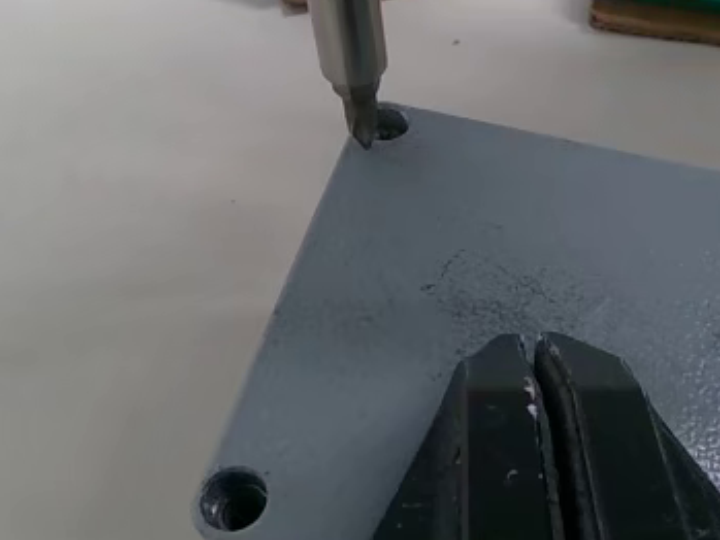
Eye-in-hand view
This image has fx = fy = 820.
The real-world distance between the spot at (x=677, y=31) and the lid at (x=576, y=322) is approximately 13.6 cm.
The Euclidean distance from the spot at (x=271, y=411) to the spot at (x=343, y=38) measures 5.1 cm.
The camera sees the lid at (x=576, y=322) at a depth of 10.6 cm.
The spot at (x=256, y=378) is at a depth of 10.3 cm.
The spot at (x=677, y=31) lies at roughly 20.8 cm from the camera.
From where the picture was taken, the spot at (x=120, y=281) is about 16.8 cm away.
